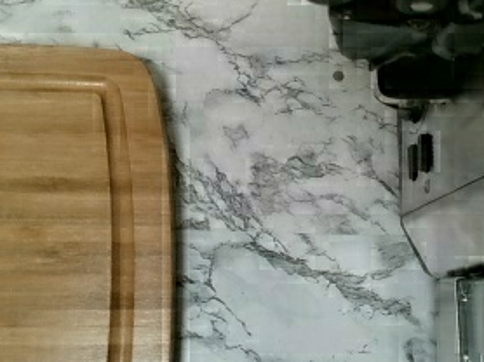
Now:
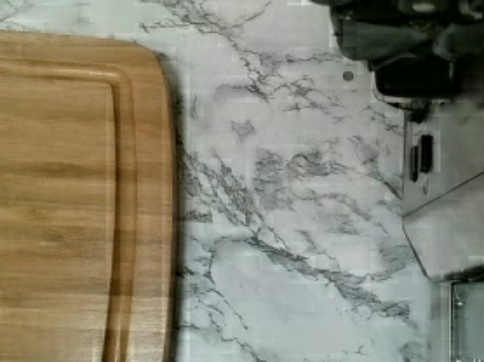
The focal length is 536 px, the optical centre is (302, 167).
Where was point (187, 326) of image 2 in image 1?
[189, 336]
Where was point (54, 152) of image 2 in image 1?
[45, 166]
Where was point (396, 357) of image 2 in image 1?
[399, 354]
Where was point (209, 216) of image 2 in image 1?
[206, 223]
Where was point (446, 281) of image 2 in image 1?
[449, 277]
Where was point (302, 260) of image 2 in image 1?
[302, 262]
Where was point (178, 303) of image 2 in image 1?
[179, 313]
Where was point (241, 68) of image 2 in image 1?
[230, 72]
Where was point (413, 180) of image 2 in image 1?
[412, 179]
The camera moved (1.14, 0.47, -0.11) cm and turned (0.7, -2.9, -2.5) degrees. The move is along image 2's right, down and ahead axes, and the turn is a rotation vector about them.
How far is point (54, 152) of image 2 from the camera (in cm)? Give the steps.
In image 1: (45, 166)
Lens distortion: small
Corrected for the turn = (45, 166) rotated by (-0.7, 2.9, 2.5) degrees = (78, 162)
Disparity in x = 78 - 54 = 24 px
Pixels from centre = 78 - 302 = -224 px
Depth = (focal length * move right - pixels from centre * move ahead) / disparity = (536 * 1.14 - (-224) * (-0.11)) / 24 = (611.04 - 24.64) / 24 = 586.4 / 24 = 24.4 cm
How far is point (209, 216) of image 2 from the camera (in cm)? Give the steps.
In image 1: (206, 223)
Lens distortion: small
Corrected for the turn = (206, 223) rotated by (-0.7, 2.9, 2.5) degrees = (231, 226)
Disparity in x = 231 - 209 = 22 px
Pixels from centre = 231 - 302 = -71 px
Depth = (focal length * move right - pixels from centre * move ahead) / disparity = (536 * 1.14 - (-71) * (-0.11)) / 22 = (611.04 - 7.81) / 22 = 603.23 / 22 = 27.4 cm
